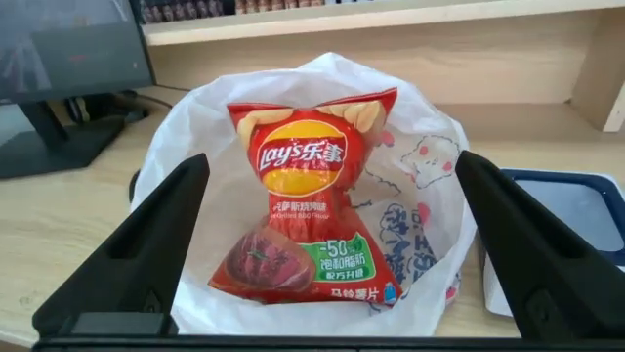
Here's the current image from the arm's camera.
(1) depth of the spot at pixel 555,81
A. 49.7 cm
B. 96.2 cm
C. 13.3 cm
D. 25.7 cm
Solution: A.
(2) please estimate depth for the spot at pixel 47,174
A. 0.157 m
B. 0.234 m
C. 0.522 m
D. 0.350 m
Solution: C.
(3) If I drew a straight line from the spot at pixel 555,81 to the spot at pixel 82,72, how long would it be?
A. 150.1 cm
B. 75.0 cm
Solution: B.
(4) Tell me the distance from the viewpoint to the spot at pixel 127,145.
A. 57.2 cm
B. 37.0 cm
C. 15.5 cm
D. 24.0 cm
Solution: A.
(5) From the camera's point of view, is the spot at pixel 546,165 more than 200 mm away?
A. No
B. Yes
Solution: B.
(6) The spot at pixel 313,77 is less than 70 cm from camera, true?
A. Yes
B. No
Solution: A.
